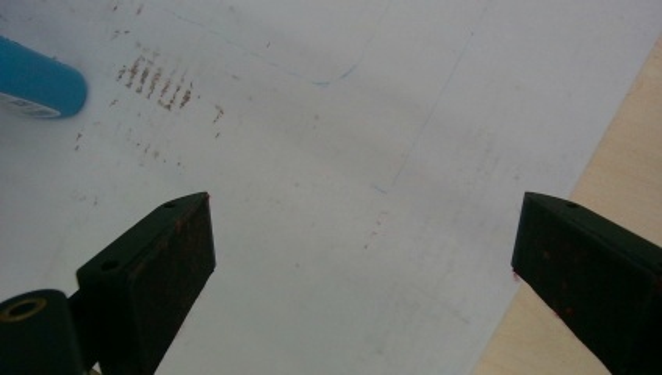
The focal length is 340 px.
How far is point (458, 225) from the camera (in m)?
0.294
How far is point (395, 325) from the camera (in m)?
0.293
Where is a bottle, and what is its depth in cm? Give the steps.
Position in the image: (42, 85)
Edges: (22, 113), (47, 58)
Apparent size = sqrt((47 - 22)**2 + (113 - 58)**2) = 60 px
Real size ~ 5.6 cm
Distance = focal length * real size / apparent size = 340 * 5.6 / 60 = 31.7 cm
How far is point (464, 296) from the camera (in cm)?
29.0
